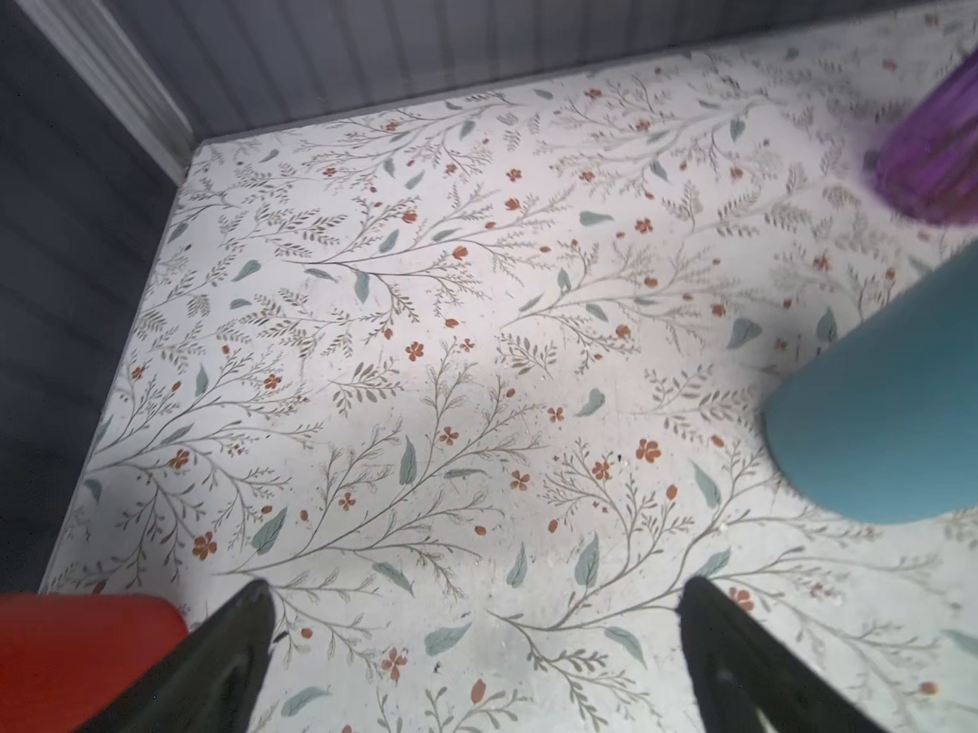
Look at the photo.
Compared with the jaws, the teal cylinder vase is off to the right.
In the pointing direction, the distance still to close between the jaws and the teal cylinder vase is 9.0 cm.
